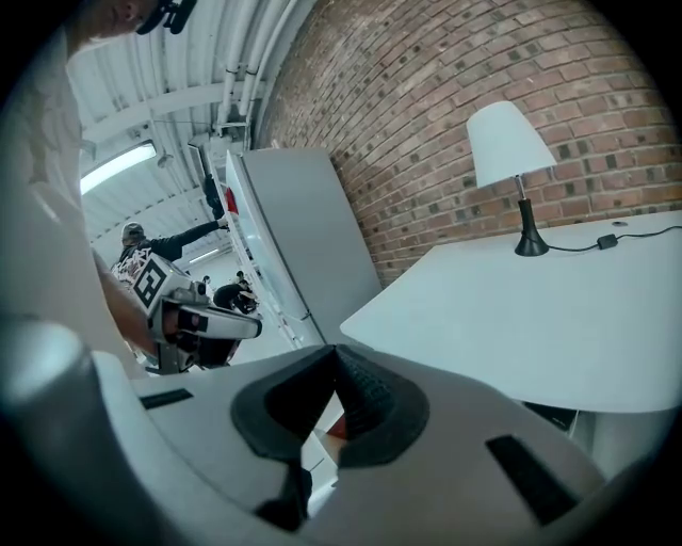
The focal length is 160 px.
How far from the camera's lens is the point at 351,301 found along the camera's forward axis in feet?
2.868

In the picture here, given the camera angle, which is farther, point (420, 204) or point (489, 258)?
point (420, 204)

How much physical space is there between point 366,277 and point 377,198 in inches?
18.01

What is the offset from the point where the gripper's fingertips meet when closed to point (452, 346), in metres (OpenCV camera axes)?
(0.180, 0.066, 0.096)

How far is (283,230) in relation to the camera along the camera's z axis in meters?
0.693

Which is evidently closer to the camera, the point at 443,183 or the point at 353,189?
the point at 443,183

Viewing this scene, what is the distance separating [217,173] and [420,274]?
1.560m

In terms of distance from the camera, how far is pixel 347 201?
92.2 centimetres

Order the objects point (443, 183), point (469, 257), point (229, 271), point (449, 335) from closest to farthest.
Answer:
point (449, 335) → point (469, 257) → point (443, 183) → point (229, 271)

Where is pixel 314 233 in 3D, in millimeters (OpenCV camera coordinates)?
(-120, -175, 781)

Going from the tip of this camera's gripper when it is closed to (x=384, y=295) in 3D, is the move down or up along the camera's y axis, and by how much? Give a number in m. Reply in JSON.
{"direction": "down", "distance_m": 0.029}

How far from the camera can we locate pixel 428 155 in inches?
21.09

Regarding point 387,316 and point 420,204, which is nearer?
point 387,316

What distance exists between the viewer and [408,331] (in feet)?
0.932

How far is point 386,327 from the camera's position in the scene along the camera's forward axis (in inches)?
12.80

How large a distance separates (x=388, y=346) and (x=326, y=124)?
120.6 cm

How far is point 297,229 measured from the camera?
73.2 centimetres

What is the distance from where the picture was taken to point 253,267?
1.064m

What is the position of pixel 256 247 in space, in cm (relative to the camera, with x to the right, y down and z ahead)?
(-44.2, -10.9, 80.2)

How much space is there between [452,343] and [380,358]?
208 mm

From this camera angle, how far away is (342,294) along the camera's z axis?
2.771 ft

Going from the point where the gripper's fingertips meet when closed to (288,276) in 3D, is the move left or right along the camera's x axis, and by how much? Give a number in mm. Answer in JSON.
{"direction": "left", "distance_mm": 218}

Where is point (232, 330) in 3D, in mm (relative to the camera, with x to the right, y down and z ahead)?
(-130, 76, 170)

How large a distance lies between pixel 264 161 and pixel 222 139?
1.565 meters

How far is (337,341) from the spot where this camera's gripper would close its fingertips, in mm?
773

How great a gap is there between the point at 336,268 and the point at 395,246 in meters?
0.365

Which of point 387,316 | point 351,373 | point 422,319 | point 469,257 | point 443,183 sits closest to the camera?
point 351,373
